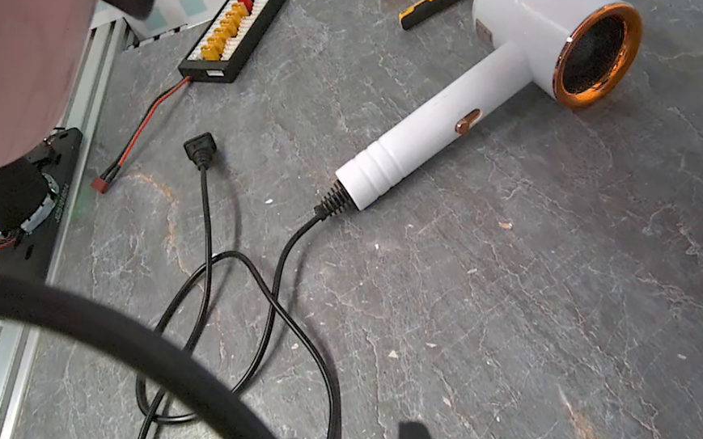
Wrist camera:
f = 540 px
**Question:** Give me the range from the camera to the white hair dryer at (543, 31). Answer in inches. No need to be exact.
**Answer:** 15in

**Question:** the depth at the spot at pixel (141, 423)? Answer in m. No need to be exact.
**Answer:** 0.37m

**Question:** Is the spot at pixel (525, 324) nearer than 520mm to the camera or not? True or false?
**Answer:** true

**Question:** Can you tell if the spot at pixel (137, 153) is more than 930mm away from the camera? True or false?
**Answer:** false

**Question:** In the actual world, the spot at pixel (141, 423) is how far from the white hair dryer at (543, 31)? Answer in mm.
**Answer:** 372mm

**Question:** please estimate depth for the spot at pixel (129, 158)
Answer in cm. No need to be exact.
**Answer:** 54cm

